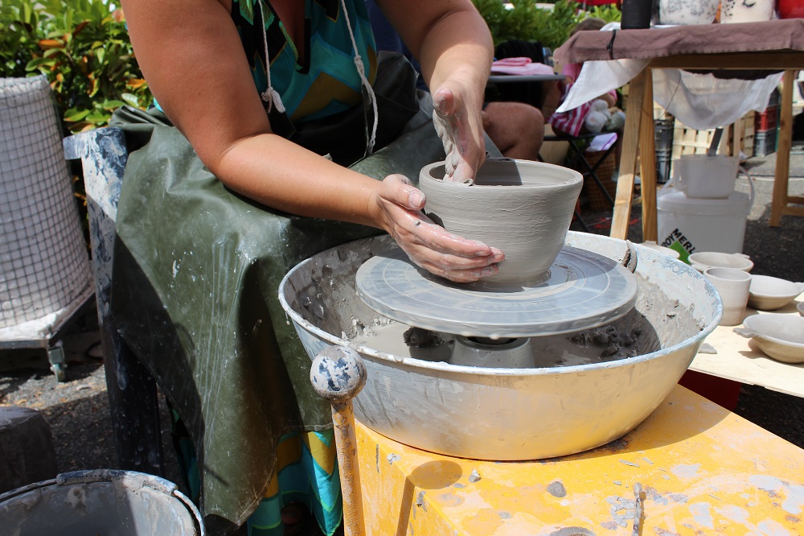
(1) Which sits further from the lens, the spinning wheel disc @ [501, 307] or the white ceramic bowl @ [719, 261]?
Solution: The white ceramic bowl
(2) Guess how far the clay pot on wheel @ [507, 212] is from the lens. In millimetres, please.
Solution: 1084 mm
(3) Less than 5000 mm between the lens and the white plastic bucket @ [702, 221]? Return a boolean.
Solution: True
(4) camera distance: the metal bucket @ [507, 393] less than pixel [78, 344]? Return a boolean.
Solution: True
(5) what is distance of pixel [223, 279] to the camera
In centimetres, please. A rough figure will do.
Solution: 124 cm
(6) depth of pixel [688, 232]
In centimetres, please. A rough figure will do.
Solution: 244 cm
